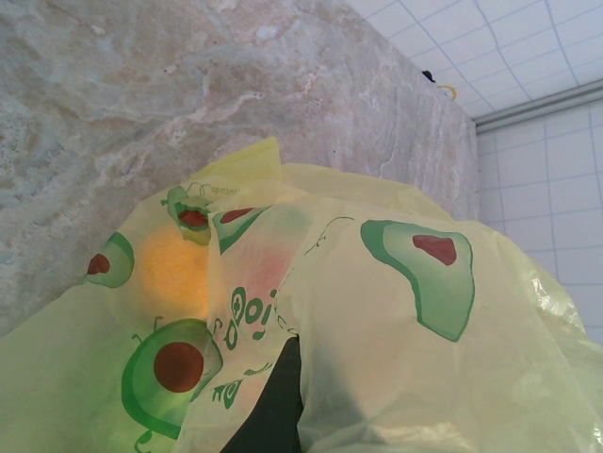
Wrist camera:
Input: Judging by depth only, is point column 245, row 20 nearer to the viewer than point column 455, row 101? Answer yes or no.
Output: yes
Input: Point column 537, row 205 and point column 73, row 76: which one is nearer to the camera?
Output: point column 73, row 76
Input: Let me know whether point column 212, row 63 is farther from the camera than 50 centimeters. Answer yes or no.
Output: no
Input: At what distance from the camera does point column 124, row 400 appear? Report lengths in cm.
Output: around 21.1 centimeters
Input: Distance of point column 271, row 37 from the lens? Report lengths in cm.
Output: around 37.7 centimeters
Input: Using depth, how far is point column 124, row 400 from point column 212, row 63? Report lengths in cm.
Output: around 26.7 centimeters
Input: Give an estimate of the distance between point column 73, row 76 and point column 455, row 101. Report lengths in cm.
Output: around 73.8 centimeters
